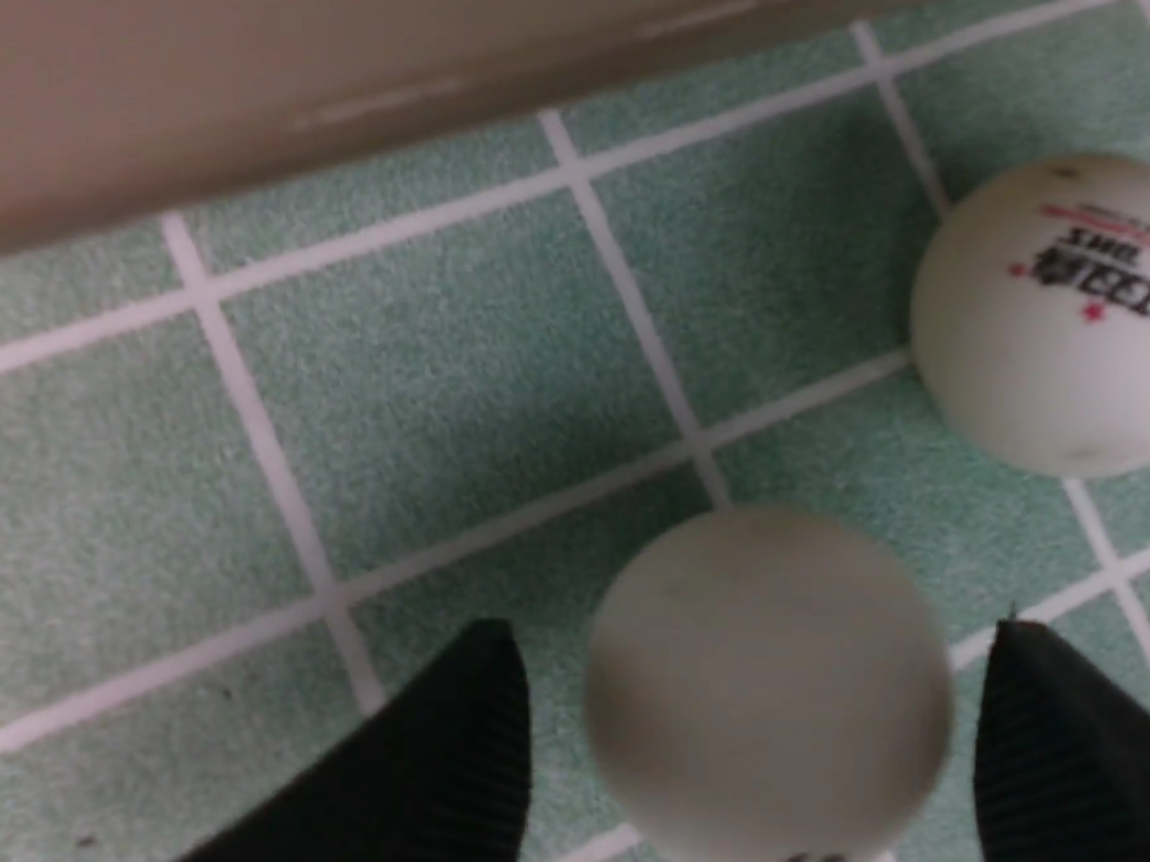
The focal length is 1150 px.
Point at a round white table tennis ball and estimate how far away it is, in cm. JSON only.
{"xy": [766, 685], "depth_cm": 10.7}
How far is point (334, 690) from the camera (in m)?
0.134
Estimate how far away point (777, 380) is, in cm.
15.6
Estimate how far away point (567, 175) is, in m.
0.155
